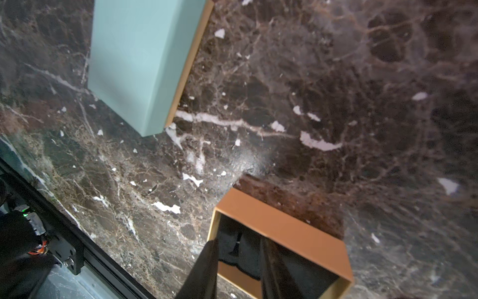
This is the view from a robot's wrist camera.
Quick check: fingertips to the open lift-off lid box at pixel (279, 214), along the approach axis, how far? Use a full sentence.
The forward offset of the open lift-off lid box at pixel (279, 214) from the gripper's fingertips along the tool axis is 0.7 in.
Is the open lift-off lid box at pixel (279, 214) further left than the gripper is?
Nope
